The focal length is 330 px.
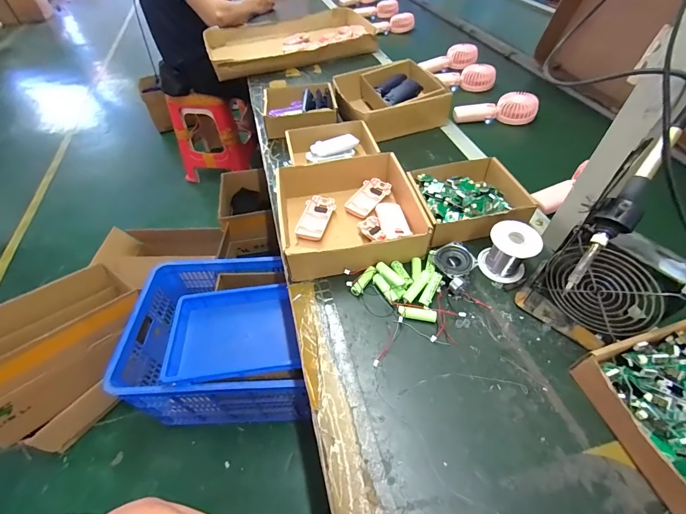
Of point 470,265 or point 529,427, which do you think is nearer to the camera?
point 529,427

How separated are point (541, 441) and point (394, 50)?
122.0 centimetres

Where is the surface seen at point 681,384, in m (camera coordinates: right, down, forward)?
(0.332, 0.125, 0.321)

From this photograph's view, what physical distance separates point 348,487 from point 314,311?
20.3 centimetres

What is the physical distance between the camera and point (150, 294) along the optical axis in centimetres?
94.7

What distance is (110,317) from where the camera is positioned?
883 mm

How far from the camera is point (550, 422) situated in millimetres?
347

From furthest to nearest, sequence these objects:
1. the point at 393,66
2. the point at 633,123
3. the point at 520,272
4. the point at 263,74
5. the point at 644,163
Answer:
the point at 263,74 → the point at 393,66 → the point at 520,272 → the point at 633,123 → the point at 644,163

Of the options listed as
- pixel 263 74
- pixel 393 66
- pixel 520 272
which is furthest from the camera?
pixel 263 74

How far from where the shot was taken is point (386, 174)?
591 millimetres

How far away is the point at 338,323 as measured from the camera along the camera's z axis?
0.441 meters

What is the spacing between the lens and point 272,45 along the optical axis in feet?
3.497

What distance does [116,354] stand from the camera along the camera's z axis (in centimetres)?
81.5

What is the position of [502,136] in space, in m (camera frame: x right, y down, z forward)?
(0.364, -0.275, 0.748)

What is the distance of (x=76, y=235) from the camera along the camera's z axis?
4.987ft

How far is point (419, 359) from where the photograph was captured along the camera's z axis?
40.2cm

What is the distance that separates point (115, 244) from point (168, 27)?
2.649 ft

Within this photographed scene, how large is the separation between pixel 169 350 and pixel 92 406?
357 mm

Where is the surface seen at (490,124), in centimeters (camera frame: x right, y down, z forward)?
(34.7, -31.0, 76.7)

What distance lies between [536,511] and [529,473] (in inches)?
1.18

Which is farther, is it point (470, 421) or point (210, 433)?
point (210, 433)

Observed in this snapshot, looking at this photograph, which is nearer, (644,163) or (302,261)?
(644,163)

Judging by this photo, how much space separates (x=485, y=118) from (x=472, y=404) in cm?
64.6
